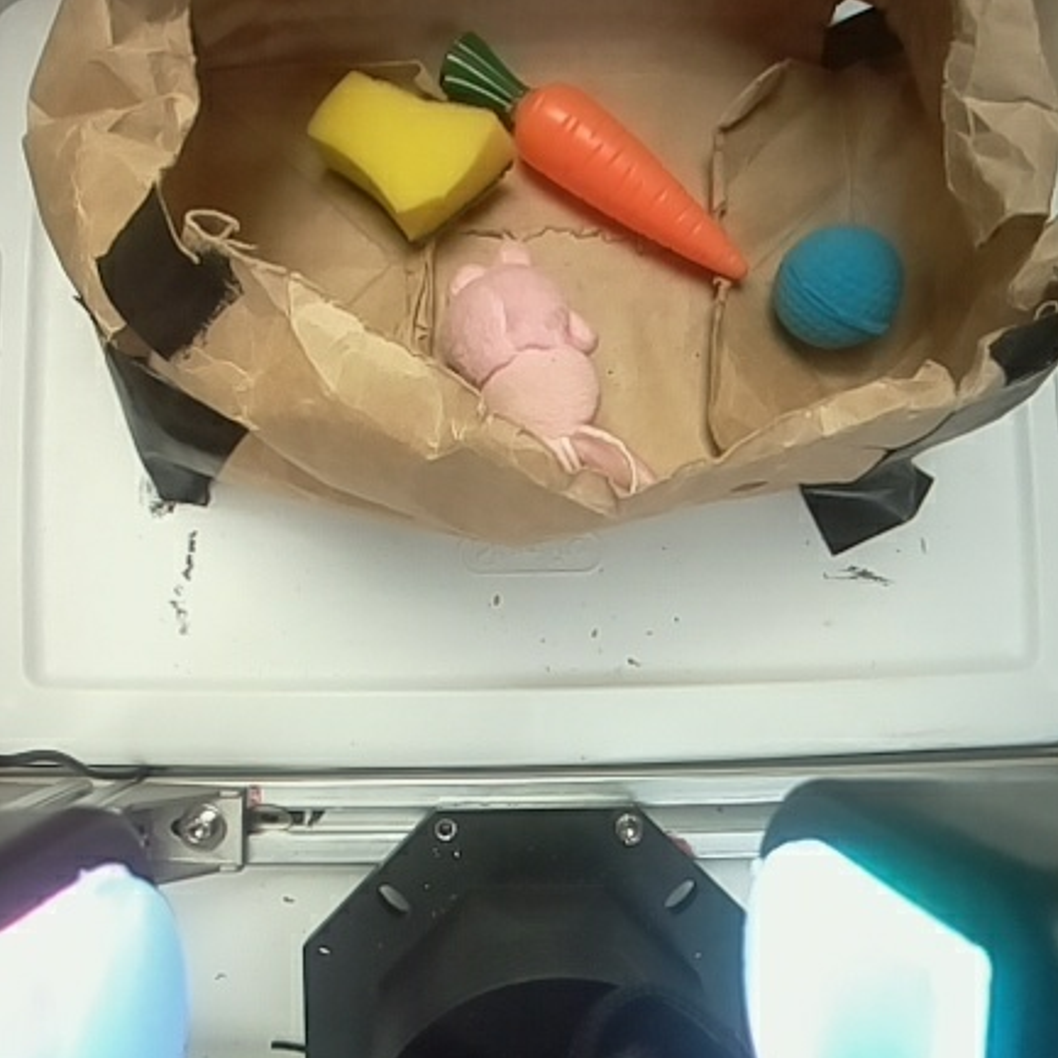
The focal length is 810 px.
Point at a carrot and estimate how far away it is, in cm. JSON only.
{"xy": [619, 172], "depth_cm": 26.7}
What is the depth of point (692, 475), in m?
0.144
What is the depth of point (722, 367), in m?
0.280
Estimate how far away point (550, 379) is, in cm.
24.6
